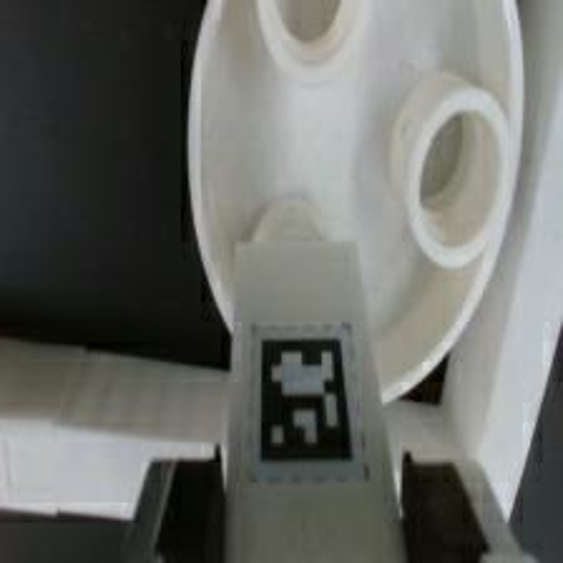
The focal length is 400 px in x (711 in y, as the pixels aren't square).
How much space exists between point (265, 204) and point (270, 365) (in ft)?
0.238

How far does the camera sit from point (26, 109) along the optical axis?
14.3cm

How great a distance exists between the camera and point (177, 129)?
14.8cm

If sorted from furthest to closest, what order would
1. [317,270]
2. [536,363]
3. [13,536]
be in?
[13,536]
[536,363]
[317,270]

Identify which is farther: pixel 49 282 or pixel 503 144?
pixel 49 282

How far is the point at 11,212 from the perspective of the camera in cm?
15.0

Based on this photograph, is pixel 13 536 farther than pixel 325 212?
Yes

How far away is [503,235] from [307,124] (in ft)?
0.233

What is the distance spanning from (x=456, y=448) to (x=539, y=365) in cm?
3.5

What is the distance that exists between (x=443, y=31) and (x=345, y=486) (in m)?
0.105

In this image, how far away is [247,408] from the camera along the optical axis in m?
0.078

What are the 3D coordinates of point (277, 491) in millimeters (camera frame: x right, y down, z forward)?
(-1, 22, 71)

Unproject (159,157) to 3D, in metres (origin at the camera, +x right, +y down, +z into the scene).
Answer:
(-0.047, -0.025, 0.150)

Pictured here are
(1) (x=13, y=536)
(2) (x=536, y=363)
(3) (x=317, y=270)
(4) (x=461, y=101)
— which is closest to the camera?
(3) (x=317, y=270)

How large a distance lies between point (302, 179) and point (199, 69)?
45 mm

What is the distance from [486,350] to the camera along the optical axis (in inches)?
5.84

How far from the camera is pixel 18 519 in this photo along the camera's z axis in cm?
17.9

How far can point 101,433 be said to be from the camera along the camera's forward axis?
0.140 meters

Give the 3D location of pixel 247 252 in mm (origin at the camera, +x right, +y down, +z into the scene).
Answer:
(-9, -3, 95)

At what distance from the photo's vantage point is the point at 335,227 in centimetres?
15.5

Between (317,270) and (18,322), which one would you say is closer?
(317,270)

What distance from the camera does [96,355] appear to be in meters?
0.163
